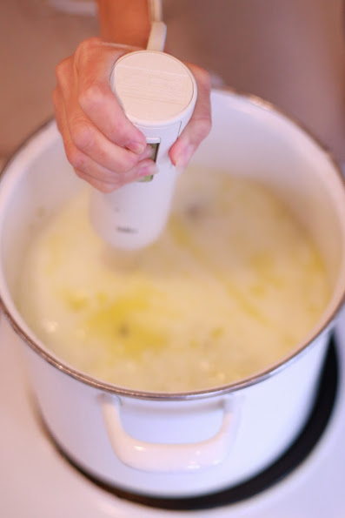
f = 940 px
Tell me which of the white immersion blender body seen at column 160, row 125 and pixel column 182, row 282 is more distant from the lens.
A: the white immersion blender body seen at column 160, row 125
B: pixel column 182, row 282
B
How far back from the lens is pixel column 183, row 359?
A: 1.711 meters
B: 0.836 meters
B
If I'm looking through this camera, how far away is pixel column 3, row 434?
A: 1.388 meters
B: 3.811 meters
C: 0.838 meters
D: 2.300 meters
C
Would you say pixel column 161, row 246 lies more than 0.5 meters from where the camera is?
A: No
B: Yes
B
